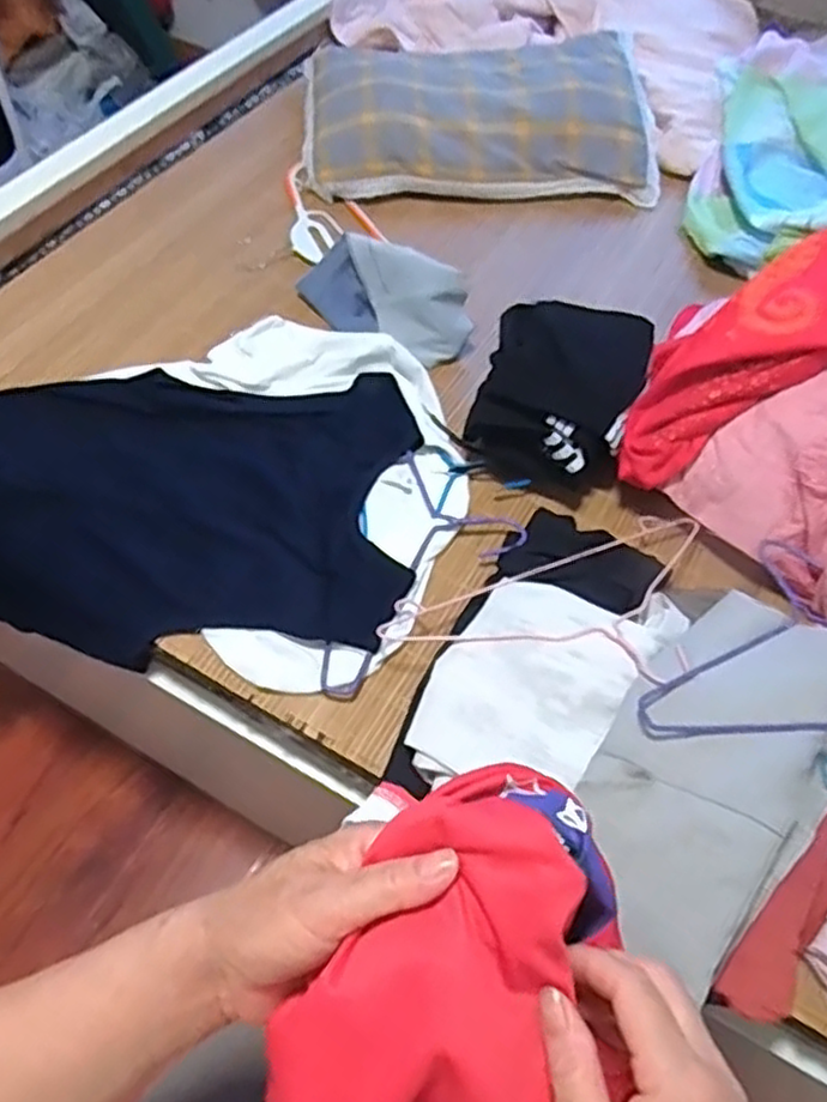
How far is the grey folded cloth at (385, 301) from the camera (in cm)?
99.7
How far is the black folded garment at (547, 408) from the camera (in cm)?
92.6
